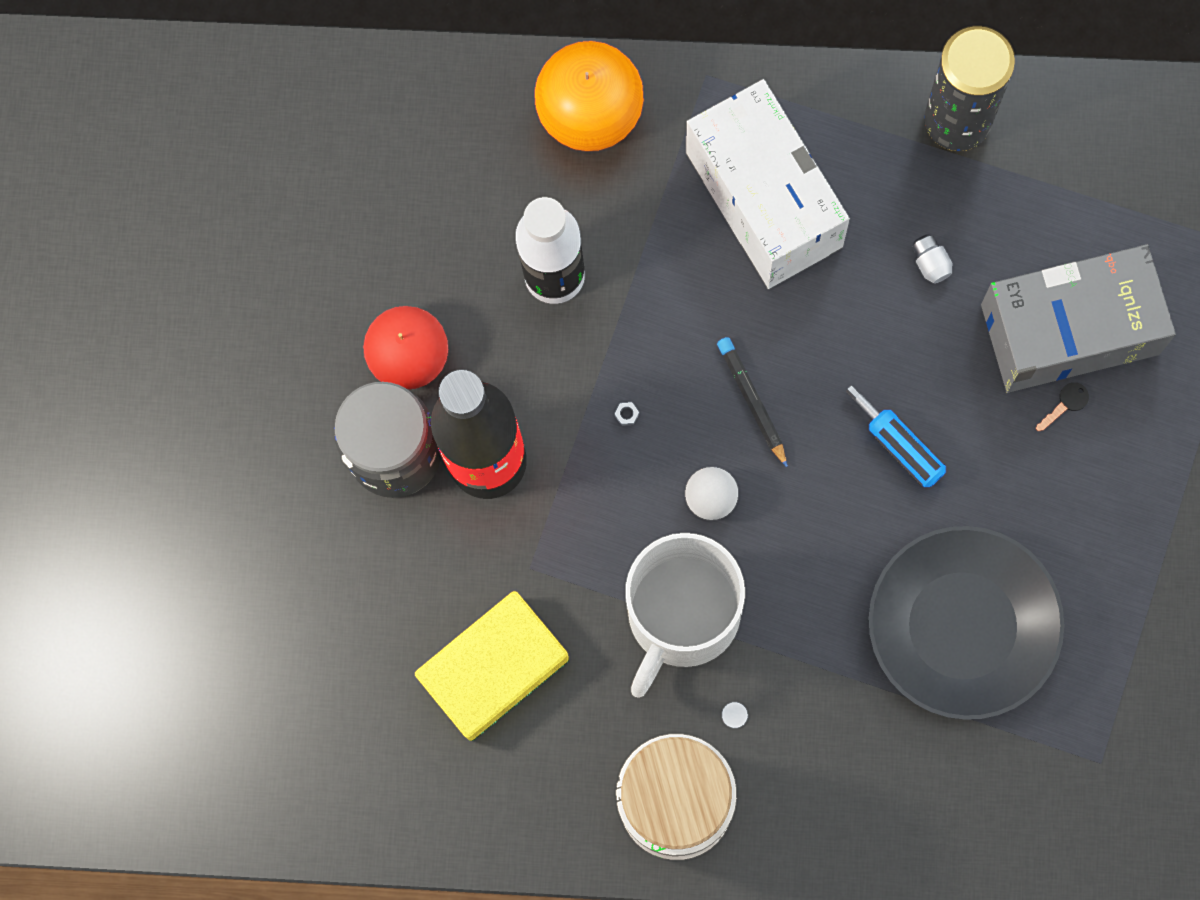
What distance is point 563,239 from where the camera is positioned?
1732 mm

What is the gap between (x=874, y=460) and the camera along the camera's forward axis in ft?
5.962

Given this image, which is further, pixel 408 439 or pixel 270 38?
pixel 270 38

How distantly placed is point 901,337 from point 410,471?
0.396 metres

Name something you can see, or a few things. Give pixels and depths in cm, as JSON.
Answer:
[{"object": "can", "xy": [968, 88], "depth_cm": 173.8}, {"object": "plate", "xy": [966, 622], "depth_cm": 178.6}]

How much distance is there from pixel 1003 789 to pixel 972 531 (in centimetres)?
19.3

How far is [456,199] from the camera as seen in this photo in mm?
1871

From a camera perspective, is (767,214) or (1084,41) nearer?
(767,214)

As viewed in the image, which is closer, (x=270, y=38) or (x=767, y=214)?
(x=767, y=214)

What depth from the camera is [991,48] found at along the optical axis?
1742mm

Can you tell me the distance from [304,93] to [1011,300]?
0.581 meters

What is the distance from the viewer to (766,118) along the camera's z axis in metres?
1.795

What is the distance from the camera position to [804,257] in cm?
181.5

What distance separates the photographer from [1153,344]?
1781mm

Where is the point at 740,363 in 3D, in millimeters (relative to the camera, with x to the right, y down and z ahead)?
(108, -66, 1828)

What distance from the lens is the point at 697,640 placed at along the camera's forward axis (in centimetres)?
178.9

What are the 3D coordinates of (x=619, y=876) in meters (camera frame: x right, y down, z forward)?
(0.014, 0.315, 1.759)

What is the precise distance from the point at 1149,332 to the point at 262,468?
0.679 meters
